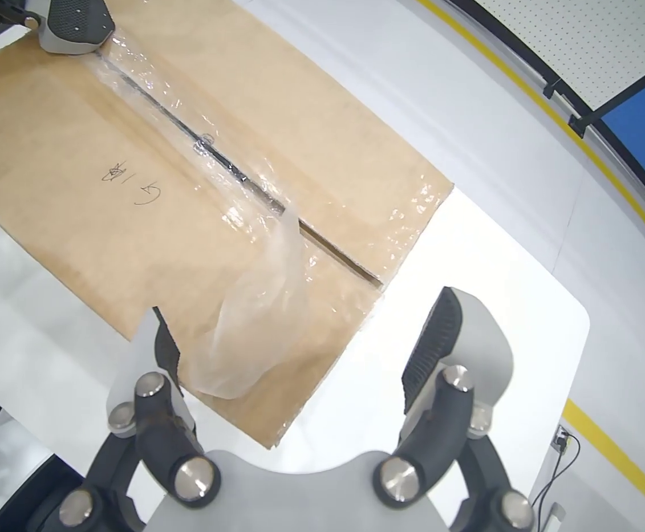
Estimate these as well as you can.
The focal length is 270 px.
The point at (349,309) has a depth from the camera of 6.9 inches.
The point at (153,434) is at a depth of 2.4 inches.
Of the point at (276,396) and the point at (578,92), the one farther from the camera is the point at (578,92).
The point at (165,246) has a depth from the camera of 6.2 inches.
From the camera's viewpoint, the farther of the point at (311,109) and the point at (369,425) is the point at (369,425).
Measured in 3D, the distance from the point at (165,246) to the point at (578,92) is 98.2 inches.
